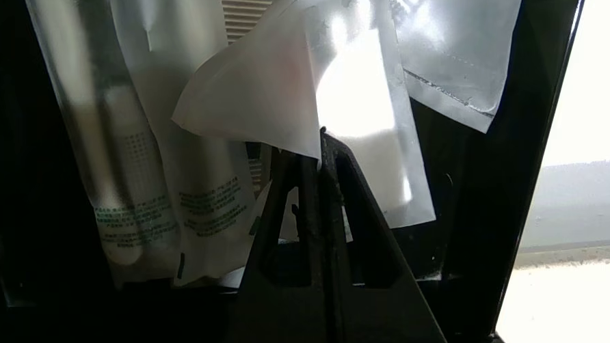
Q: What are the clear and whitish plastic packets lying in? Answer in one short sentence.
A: They are lying in a black box or bin.
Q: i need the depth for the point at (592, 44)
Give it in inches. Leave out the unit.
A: 8.3
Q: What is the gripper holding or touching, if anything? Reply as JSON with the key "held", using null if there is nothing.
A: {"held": "translucent white plastic packet"}
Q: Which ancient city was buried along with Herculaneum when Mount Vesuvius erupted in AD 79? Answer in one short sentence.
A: Pompeii was buried along with Herculaneum.
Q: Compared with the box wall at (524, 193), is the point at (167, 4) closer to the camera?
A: yes
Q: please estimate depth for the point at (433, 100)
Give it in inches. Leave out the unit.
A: 6.1
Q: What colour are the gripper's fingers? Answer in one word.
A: Black
